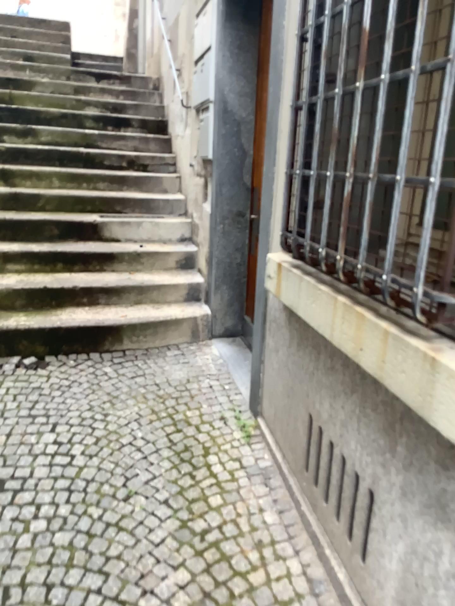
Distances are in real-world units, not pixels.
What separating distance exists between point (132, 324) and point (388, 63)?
2423mm

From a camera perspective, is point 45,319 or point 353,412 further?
point 45,319

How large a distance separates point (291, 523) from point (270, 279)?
87 cm

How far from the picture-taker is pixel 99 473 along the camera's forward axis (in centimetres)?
192

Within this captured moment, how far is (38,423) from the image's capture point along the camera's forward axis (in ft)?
7.28

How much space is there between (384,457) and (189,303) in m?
2.25

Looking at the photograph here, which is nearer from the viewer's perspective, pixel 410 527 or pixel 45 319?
pixel 410 527

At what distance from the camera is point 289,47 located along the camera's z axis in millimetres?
1724

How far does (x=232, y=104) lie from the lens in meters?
2.95

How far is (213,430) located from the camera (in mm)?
2189

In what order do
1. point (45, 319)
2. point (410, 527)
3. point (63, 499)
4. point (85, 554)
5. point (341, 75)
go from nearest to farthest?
point (410, 527), point (341, 75), point (85, 554), point (63, 499), point (45, 319)

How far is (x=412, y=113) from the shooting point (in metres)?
0.96

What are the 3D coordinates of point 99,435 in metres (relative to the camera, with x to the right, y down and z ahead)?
(-0.55, 0.60, 2.15)

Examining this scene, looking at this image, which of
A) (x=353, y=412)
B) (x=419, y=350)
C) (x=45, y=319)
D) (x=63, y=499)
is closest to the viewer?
(x=419, y=350)

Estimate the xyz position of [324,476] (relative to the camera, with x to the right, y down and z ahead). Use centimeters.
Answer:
(31, 57, 156)

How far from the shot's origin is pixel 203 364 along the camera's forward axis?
2.88m

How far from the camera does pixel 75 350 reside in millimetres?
2980

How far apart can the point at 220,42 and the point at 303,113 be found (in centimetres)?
165

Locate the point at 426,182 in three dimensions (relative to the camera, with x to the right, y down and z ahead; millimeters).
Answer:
(369, -211, 917)

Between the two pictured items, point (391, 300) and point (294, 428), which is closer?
point (391, 300)

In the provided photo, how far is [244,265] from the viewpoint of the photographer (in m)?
3.09

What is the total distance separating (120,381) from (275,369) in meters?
1.01

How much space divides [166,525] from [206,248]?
6.77 ft
